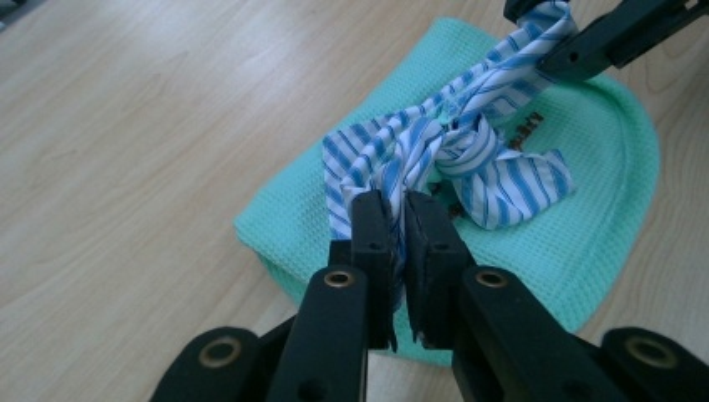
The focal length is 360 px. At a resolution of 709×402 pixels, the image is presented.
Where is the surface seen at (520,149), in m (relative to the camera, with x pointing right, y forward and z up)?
(0.081, 0.173, 0.024)

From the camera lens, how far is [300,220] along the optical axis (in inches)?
6.45

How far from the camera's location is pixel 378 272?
7.6 cm

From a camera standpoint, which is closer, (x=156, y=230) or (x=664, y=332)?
(x=664, y=332)

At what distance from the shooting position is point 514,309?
0.202 feet

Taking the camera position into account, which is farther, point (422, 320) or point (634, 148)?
point (634, 148)

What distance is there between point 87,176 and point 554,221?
9.89 inches

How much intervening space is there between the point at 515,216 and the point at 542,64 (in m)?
0.06

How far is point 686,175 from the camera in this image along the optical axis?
0.16 m

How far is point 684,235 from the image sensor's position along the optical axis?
14.8 cm

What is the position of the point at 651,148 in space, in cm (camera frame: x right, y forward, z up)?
(13.6, 16.4, 2.4)

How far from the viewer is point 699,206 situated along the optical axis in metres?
0.15

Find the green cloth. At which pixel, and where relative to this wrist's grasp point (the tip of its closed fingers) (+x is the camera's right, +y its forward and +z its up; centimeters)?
[586, 218], offset (9.0, 4.3, -0.1)

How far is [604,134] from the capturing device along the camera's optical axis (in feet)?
0.56

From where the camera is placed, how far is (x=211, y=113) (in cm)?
22.2

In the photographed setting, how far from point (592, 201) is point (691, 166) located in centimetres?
4.9

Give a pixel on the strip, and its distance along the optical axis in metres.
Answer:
[510,180], 0.134 metres

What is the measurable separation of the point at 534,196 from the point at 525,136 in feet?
0.14

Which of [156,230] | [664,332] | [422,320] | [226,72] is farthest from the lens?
[226,72]
